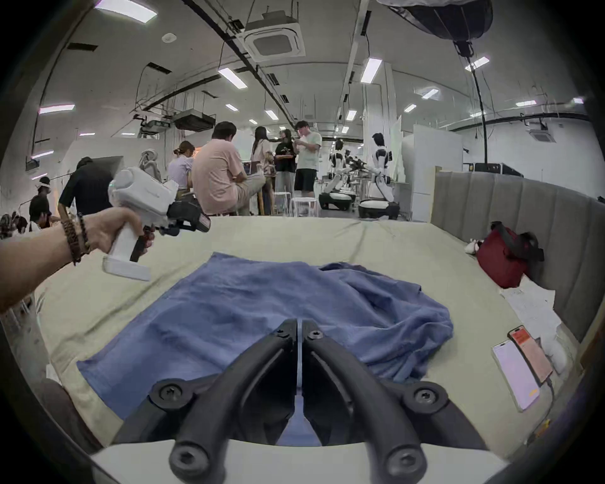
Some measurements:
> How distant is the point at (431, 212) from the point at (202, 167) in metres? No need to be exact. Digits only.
1.7
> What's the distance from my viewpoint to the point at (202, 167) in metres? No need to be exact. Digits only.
1.2
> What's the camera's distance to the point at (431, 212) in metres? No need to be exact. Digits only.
0.9
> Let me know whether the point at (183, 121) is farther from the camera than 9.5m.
no
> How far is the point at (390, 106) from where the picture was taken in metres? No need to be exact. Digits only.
4.2
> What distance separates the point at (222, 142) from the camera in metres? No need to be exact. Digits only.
1.3
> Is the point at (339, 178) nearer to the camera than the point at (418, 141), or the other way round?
point at (418, 141)
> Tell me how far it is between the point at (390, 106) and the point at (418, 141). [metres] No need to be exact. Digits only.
3.4
